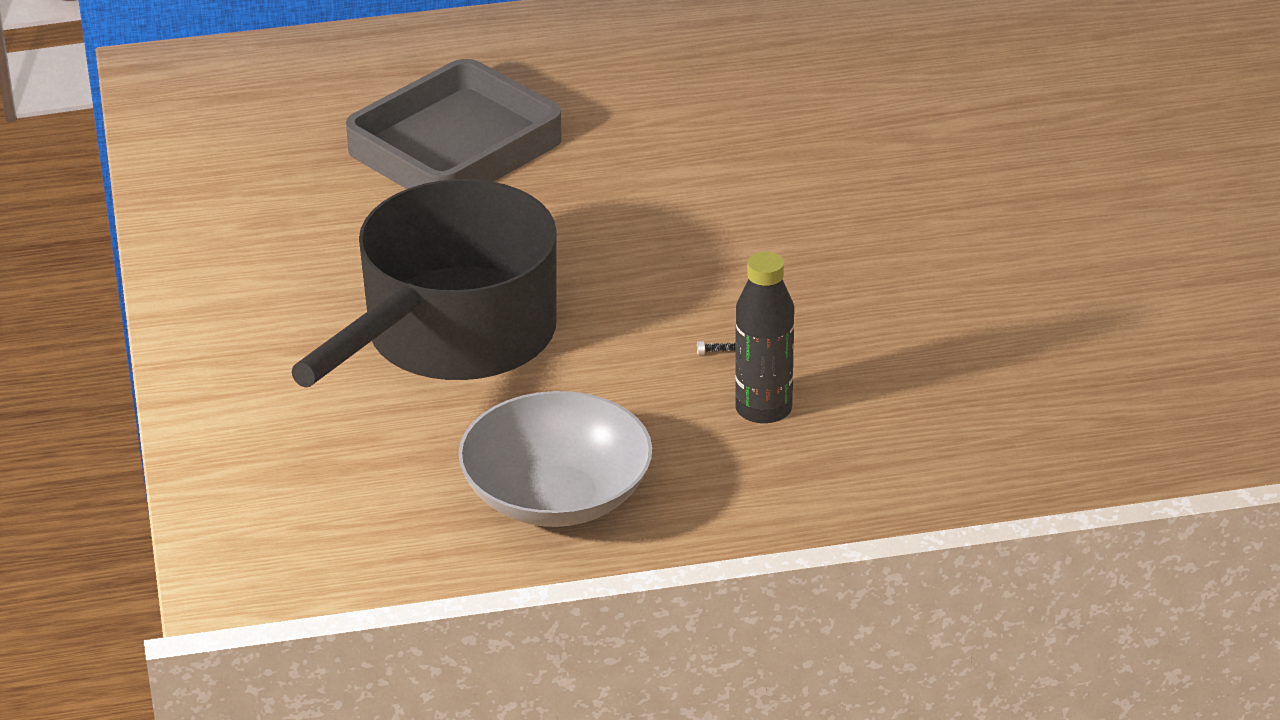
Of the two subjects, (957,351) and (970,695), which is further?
(957,351)

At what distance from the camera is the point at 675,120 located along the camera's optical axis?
3.07m

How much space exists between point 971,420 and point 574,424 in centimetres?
33.5

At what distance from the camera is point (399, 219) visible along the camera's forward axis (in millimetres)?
2822

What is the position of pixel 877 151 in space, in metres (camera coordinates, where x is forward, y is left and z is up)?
(3.025, -0.224, 0.197)

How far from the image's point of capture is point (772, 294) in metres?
2.63

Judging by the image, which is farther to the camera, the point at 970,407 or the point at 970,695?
the point at 970,407

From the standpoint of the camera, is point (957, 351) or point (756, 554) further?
point (957, 351)

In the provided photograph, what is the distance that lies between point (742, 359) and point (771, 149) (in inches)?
16.29

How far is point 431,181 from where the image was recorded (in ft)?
9.68

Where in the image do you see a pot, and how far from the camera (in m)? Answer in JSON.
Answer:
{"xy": [451, 255], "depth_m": 2.869}

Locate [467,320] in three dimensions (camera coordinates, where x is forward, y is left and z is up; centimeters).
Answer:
(271.1, 14.6, 3.3)

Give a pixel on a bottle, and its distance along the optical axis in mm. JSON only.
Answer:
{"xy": [764, 342], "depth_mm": 2647}

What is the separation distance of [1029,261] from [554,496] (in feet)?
1.75

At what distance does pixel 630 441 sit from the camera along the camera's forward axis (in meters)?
2.64

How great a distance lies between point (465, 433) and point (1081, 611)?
560 millimetres

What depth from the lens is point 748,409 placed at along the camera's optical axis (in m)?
2.69

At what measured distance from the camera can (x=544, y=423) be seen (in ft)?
8.74

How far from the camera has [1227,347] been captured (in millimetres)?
2775
